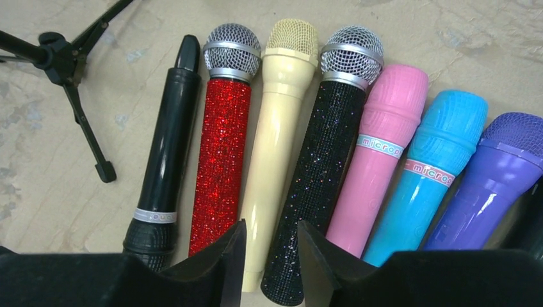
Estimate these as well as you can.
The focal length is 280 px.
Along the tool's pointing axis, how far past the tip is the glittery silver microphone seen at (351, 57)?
12.2 centimeters.
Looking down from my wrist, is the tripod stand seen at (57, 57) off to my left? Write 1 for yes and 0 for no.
1
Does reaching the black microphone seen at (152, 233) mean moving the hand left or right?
Left.
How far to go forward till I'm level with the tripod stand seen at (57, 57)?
17.2 centimeters.
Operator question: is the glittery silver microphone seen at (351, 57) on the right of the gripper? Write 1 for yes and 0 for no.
1
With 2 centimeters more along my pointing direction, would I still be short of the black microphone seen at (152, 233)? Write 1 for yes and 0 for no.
1
